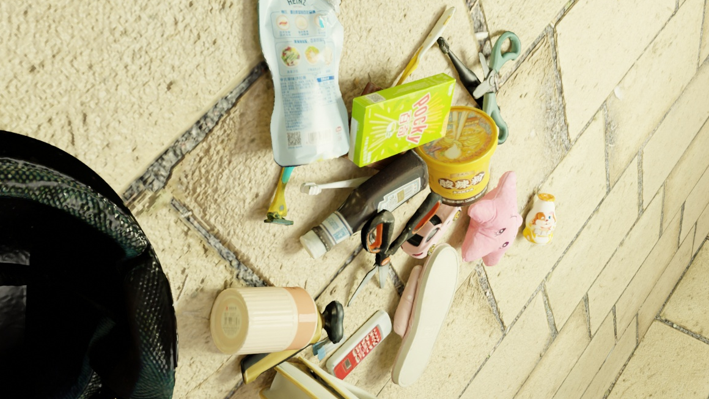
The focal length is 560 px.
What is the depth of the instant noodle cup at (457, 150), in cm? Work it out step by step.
Opposite edges: (457, 106), (457, 206)
True span across the view ~ 14.9 cm
Apparent span = 206 - 106 = 100 px
Distance from the camera = focal length * true span / apparent span = 560 * 14.9 / 100 = 83.4 cm
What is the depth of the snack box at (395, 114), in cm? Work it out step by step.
Opposite edges: (349, 133), (451, 103)
True span across the view ~ 13.5 cm
Apparent span = sqrt((451 - 349)**2 + (133 - 103)**2) = 106 px
Distance from the camera = focal length * true span / apparent span = 560 * 13.5 / 106 = 71.3 cm
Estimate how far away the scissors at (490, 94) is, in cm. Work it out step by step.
Opposite edges: (514, 33), (498, 143)
True span across the view ~ 17.8 cm
Apparent span = sqrt((514 - 498)**2 + (143 - 33)**2) = 111 px
Distance from the camera = focal length * true span / apparent span = 560 * 17.8 / 111 = 89.8 cm
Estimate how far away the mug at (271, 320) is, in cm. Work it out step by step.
Opposite edges: (210, 324), (320, 320)
True span across the view ~ 13.8 cm
Apparent span = sqrt((320 - 210)**2 + (324 - 320)**2) = 110 px
Distance from the camera = focal length * true span / apparent span = 560 * 13.8 / 110 = 70.3 cm
